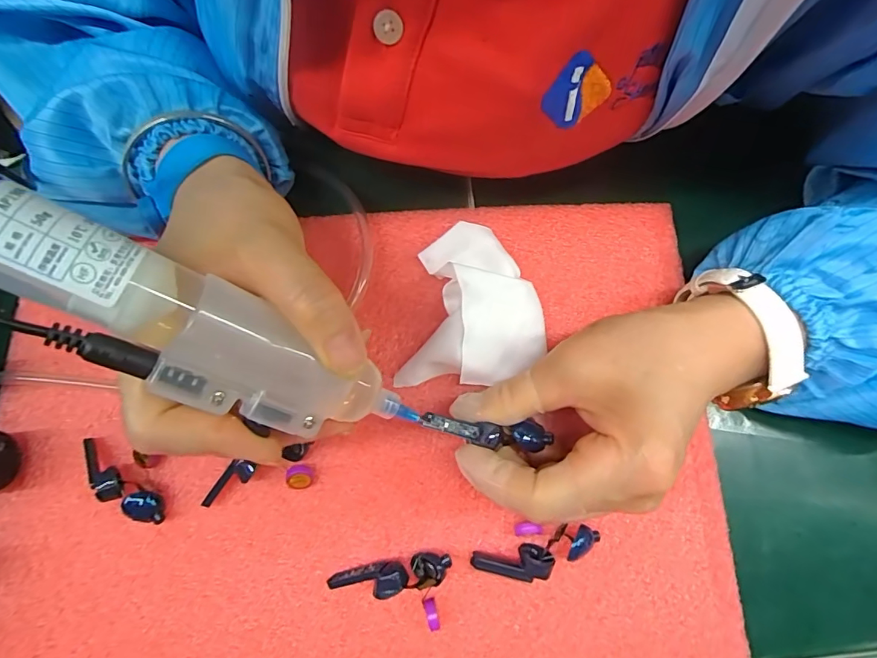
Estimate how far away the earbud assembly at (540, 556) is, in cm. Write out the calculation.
Edge pixels: (476, 569), (599, 533)
Actual size ≈ 5.6 cm
Apparent size = √((599 − 476)² + (569 − 533)²) = 128 px
Focal length ≈ 470 px
Depth = focal length × actual size / apparent size = 470 × 5.6 / 128 = 20.6 cm
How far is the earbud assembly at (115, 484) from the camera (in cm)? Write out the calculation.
Edge pixels: (83, 451), (164, 518)
Actual size ≈ 4.8 cm
Apparent size = √((164 − 83)² + (518 − 451)²) = 105 px
Depth = focal length × actual size / apparent size = 470 × 4.8 / 105 = 21.5 cm
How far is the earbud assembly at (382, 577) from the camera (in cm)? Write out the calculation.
Edge pixels: (328, 588), (451, 557)
Actual size ≈ 5.5 cm
Apparent size = √((451 − 328)² + (588 − 557)²) = 127 px
Depth = focal length × actual size / apparent size = 470 × 5.5 / 127 = 20.4 cm
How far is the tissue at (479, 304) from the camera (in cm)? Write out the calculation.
Edge pixels: (470, 222), (470, 385)
Actual size ≈ 7.9 cm
Apparent size = 385 − 222 = 163 px
Depth = focal length × actual size / apparent size = 470 × 7.9 / 163 = 22.8 cm
